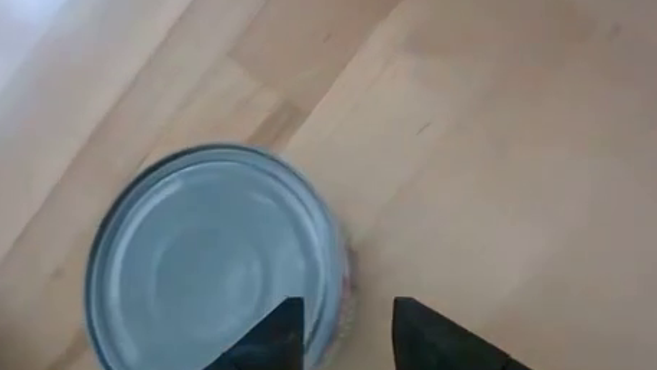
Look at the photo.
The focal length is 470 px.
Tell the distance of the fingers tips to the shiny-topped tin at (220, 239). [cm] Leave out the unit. 4.0
